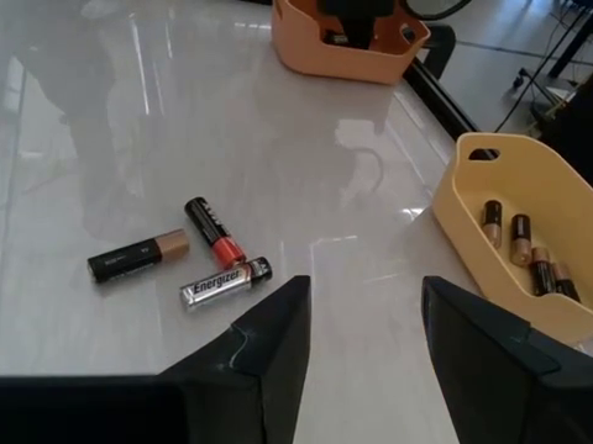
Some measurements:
Give me the range from the camera to the surface at <14, 88>. (Unit: m) Number only.
Answer: 0.29
Ranking the surface at <35, 359> and the surface at <367, 114> by distance from the camera, which comes out farther?
Answer: surface at <367, 114>
Estimate the distance between the camera and the surface at <246, 142>. (Unit: m) Number only.
Answer: 0.31
If I drew a straight line from the surface at <583, 86> to the surface at <367, 114>, how long would it be? (Unit: m) Number only.
Answer: 1.26
Which lies at the greater depth: the surface at <583, 86> or the surface at <559, 59>?
Answer: surface at <559, 59>
Where along the depth axis is the surface at <524, 37>, counting from the camera? (Unit: m) Number only.
Answer: 3.39
